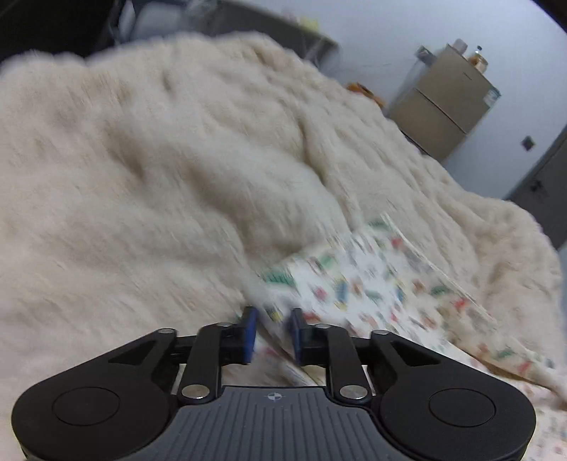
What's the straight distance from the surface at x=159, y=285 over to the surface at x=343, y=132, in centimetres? 46.9 centimetres.
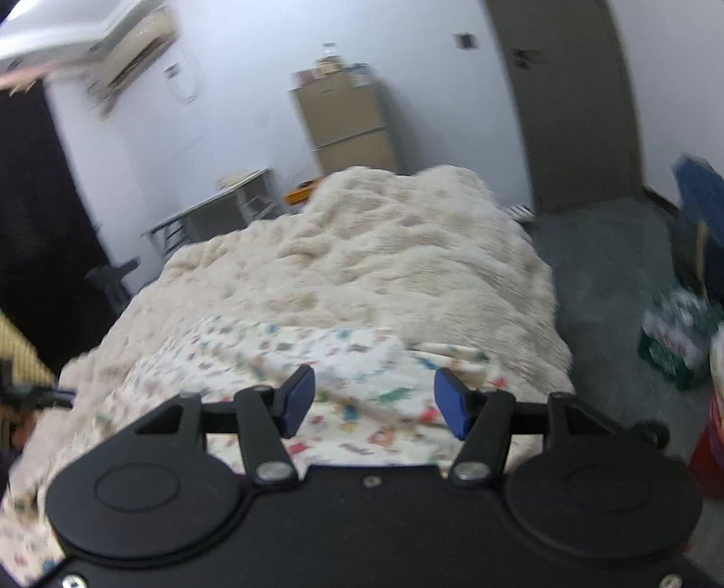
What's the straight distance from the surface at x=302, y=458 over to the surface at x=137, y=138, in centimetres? 310.2 centimetres.
